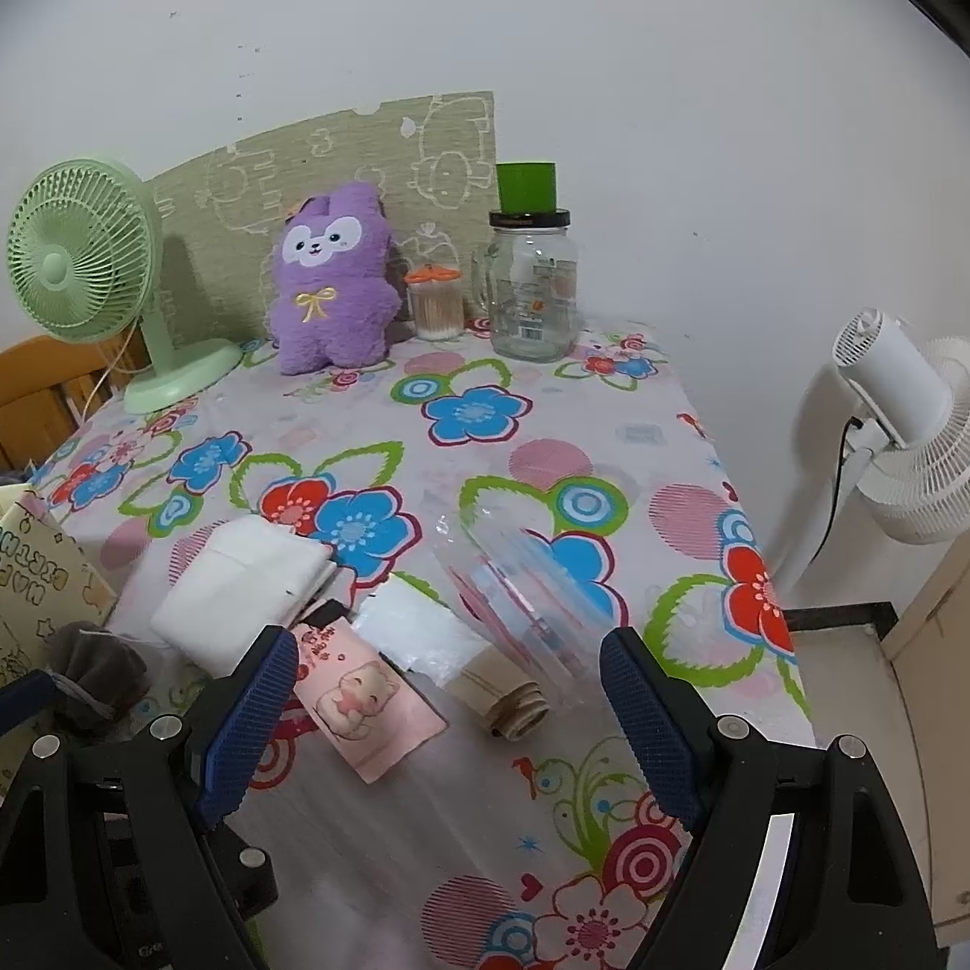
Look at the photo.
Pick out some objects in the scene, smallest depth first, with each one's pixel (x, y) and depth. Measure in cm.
pink cartoon envelope: [368, 712], 16.8 cm
clear plastic bag: [529, 605], 18.0 cm
white tissue pack: [252, 573], 21.1 cm
green plastic cup: [524, 187], 30.9 cm
glass jar: [524, 280], 35.8 cm
purple plush toy: [335, 304], 40.3 cm
cotton swab container: [436, 295], 43.2 cm

